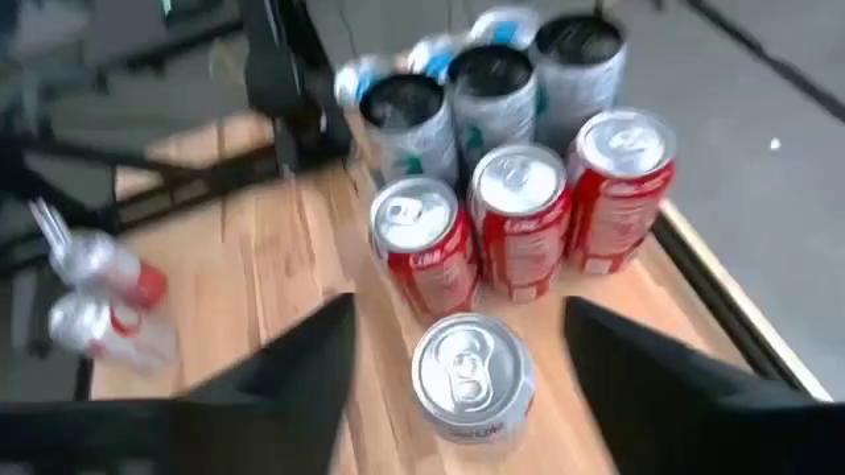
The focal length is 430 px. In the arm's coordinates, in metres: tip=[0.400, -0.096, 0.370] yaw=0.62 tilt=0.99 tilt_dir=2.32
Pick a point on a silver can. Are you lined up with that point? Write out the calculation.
Silver can: at (472, 374)
Going straight down, the gripper lands at: (499, 414)
Gap right in the picture ~ -0.012 m
Gap up in the picture ~ 0.020 m
Picture right, in the arm's axes = (cos(yaw), sin(yaw)) = (cos(0.62), sin(0.62)) = (0.814, 0.581)
Picture up, in the arm's axes = (-sin(yaw), cos(yaw)) = (-0.581, 0.814)
Move = gap right * picture right + gap up * picture up = -0.012 * (0.814, 0.581) + 0.020 * (-0.581, 0.814) = (-0.021, 0.009) m
Goal = tip + move = (0.400, -0.096) + (-0.021, 0.009) = (0.379, -0.087) m
Length of the move = sqrt((-0.021)**2 + 0.009**2) = 0.023 m
Lined up (within 0.02 m)? 0.023 >= 0.02, so no
